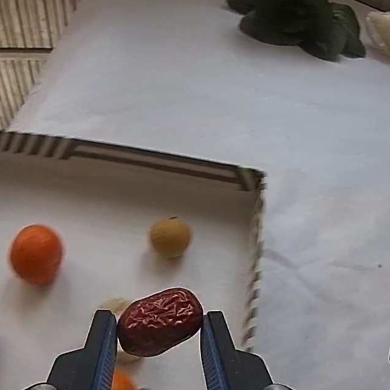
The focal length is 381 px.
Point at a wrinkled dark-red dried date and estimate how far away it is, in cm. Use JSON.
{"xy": [160, 321], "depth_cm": 11.5}
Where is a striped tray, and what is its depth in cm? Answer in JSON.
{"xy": [100, 155], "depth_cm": 24.4}
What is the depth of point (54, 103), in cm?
31.6
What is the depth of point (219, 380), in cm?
8.7
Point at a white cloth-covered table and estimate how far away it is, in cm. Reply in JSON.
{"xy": [316, 140], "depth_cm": 29.5}
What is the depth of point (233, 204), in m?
0.247
